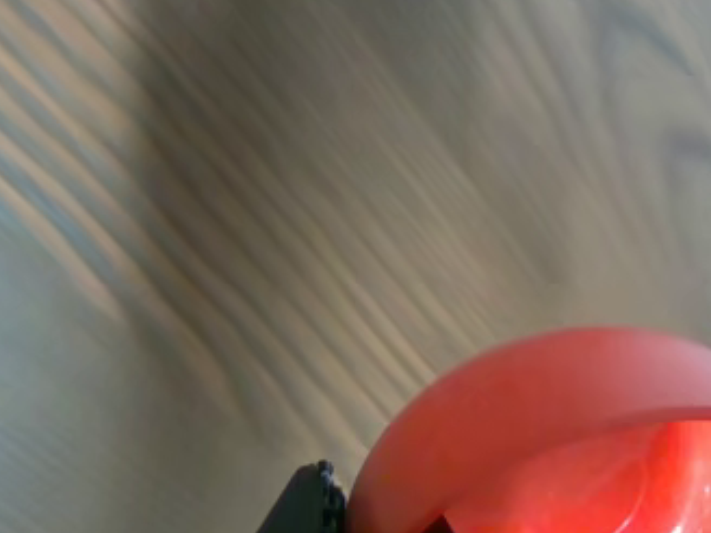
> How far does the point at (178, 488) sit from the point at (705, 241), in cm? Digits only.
30.1
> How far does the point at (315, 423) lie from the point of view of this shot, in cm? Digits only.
28.5
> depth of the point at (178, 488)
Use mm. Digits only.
262
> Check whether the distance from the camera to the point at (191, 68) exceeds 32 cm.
nope
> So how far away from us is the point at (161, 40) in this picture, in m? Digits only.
0.241
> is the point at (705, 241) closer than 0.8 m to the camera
yep
